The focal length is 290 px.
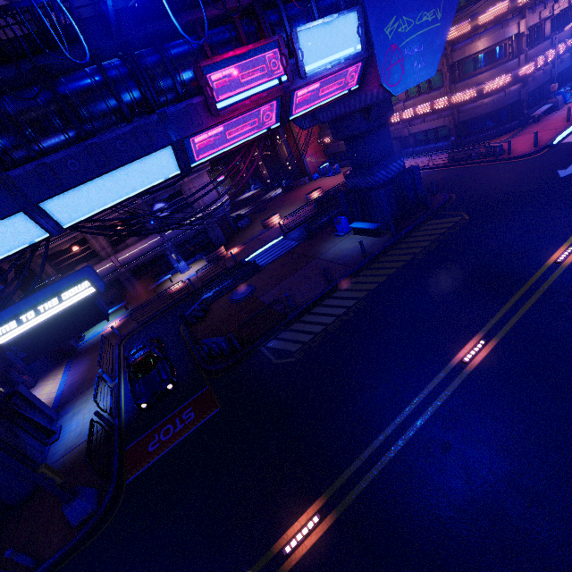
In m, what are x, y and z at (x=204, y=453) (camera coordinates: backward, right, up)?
(-10.51, -3.00, -6.16)

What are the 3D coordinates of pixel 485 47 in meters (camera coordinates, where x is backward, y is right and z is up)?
(-22.64, 15.81, 18.86)

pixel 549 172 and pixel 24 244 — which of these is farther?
pixel 549 172

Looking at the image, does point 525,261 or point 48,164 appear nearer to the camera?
point 48,164

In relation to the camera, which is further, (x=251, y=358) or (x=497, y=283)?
(x=251, y=358)

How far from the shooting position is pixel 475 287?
11922 mm

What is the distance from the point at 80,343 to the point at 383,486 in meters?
26.7

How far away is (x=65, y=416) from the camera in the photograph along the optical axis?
16.1 meters

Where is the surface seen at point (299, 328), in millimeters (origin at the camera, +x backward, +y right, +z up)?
(-14430, 699, -2142)

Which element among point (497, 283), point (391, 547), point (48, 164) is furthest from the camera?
point (497, 283)

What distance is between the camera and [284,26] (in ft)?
36.2

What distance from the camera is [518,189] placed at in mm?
17125

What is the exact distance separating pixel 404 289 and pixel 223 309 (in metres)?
11.3

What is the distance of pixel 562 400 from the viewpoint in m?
7.40

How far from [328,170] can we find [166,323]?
3104 cm

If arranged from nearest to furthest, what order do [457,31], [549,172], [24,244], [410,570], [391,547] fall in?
[410,570], [391,547], [24,244], [549,172], [457,31]

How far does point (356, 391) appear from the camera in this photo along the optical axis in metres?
10.1

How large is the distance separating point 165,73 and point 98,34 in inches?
75.5

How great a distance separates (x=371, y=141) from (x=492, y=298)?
12.0 metres

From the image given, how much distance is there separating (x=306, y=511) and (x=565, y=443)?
6.51m

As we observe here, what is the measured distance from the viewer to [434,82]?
26750mm

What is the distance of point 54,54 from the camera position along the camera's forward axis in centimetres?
800

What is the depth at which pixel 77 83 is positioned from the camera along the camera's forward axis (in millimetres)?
8664
